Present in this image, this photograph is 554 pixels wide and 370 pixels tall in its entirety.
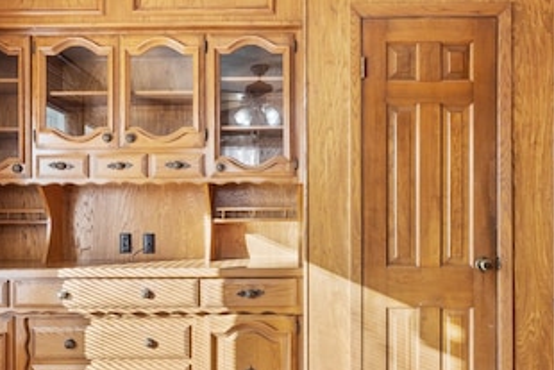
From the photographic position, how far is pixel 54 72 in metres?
3.34

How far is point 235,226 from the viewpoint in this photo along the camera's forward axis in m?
3.61

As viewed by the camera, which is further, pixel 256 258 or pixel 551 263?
pixel 256 258

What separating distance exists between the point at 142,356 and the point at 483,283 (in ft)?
5.60

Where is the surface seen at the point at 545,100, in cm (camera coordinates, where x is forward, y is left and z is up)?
(292, -126, 39)

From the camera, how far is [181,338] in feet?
10.1

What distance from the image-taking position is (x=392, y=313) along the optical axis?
2.88m

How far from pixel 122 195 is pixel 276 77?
3.74 ft

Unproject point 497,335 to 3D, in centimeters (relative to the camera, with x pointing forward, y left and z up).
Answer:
(286, -103, -70)

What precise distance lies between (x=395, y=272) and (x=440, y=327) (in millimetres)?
334

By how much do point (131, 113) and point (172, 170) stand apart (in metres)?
0.38

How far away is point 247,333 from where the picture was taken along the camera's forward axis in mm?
3092

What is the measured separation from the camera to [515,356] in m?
2.86

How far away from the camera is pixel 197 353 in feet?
10.1

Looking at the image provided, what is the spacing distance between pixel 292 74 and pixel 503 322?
1620 mm

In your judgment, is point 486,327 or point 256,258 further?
point 256,258

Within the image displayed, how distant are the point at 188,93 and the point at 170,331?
4.05 feet

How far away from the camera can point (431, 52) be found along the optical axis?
2.94 meters

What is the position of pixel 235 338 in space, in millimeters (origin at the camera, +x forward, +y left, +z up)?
(3093, 212, -780)

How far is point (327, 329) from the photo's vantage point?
2882 mm
